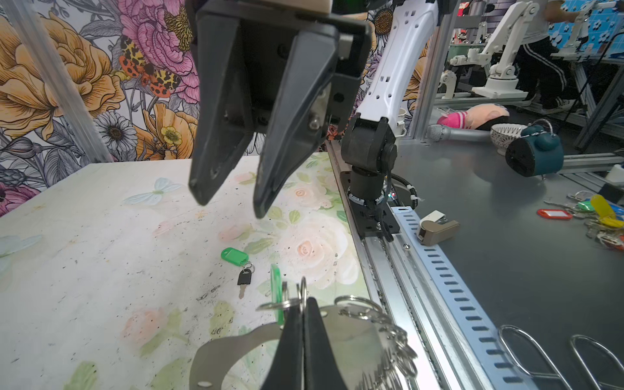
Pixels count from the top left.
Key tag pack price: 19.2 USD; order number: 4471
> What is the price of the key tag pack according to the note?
The key tag pack costs 19.2 USD.
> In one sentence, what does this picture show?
It shows a close-up robot's view of a workspace with a dark gripper above a flower-printed table, a tagged key, and other robot equipment nearby.
> I'm trying to figure out if the spot at (x=101, y=271) or the spot at (x=317, y=176) is closer to the camera. Which?
the spot at (x=101, y=271)
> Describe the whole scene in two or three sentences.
A robot gripper hovers over a pale table surface printed with flowers, where a key with a green tag lies. Behind it stands a backdrop of large, colourful flowers, and to the right is a dark grey surface with more keys and assorted items. A white robot arm and part of a person can be seen in the background.
> The point at (x=101, y=220) closer than the dark key at (x=244, y=277)? True or false?
false
> Let me check the distance from the point at (x=101, y=220) to the spot at (x=317, y=176).
about 46.0 centimeters
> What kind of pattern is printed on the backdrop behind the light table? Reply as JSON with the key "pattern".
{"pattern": "floral"}
